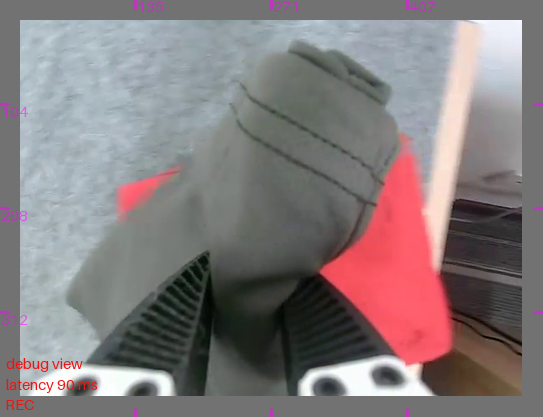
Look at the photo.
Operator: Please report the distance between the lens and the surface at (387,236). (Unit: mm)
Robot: 226
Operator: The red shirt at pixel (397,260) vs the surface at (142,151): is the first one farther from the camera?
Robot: No.
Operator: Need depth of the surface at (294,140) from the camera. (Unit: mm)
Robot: 101
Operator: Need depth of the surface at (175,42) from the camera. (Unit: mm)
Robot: 291
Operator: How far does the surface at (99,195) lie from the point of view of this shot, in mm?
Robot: 291
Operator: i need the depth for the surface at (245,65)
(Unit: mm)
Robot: 285
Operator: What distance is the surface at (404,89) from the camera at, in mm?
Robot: 271
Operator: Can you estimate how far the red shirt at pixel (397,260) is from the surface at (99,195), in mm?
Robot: 222
